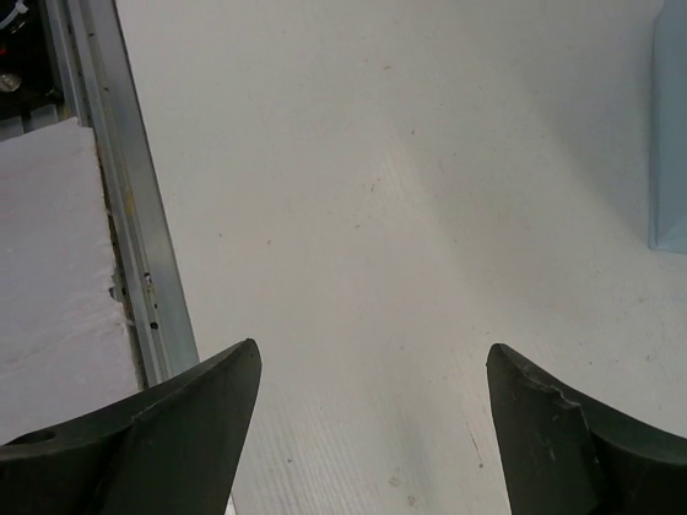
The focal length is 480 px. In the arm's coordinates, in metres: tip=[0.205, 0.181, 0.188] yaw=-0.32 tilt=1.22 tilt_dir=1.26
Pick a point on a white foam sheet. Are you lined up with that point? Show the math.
White foam sheet: at (66, 358)
Going straight down, the gripper lands at: (391, 414)
Error right in the image ≈ -0.226 m
Error up in the image ≈ 0.036 m
Image right, in the arm's axes = (cos(yaw), sin(yaw)) = (cos(-0.32), sin(-0.32)) = (0.949, -0.315)
Image up, in the arm's axes = (-sin(yaw), cos(yaw)) = (0.315, 0.949)
Move = error right × image right + error up × image up = -0.226 × (0.949, -0.315) + 0.036 × (0.315, 0.949) = (-0.203, 0.105) m
Target = tip + move = (0.205, 0.181) + (-0.203, 0.105) = (0.002, 0.286) m
Distance to move = √((-0.203)² + 0.105²) = 0.229 m
Lined up (within 0.02 m)? 0.229 ≥ 0.02, so no
